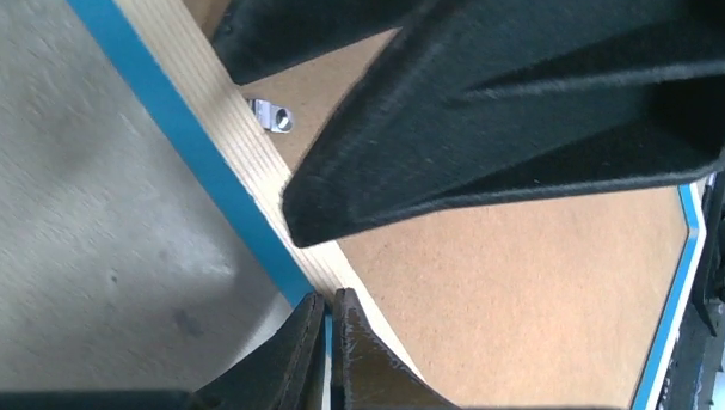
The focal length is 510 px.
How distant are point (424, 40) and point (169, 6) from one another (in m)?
0.077

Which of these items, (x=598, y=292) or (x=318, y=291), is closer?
(x=318, y=291)

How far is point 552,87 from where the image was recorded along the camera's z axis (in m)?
0.079

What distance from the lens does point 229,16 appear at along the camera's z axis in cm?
12.2

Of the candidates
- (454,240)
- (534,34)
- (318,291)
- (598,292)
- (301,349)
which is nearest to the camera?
(534,34)

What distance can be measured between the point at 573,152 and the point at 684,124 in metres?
0.020

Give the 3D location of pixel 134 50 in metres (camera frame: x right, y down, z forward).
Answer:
(-0.054, -0.036, 0.120)

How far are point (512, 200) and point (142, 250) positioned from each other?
92 millimetres

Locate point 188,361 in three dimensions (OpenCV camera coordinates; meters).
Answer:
(-0.047, 0.042, 0.138)

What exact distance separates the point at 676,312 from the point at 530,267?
212 mm

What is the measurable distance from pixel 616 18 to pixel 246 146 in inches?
3.47

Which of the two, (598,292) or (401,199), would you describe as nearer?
(401,199)

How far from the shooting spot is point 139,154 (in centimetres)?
13.0

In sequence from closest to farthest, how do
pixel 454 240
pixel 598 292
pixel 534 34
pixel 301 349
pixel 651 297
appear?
pixel 534 34
pixel 301 349
pixel 454 240
pixel 598 292
pixel 651 297

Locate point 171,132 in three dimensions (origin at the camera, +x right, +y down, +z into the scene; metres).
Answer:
(-0.050, -0.019, 0.133)

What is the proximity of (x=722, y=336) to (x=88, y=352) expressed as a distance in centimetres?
59.1

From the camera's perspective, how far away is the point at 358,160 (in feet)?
0.263

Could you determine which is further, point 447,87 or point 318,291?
point 318,291

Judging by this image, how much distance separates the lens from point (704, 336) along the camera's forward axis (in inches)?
18.70

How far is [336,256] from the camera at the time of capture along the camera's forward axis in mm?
148

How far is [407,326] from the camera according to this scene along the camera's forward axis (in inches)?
7.59

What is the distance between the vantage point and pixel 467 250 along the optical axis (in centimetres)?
21.9

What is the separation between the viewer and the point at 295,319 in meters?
0.117
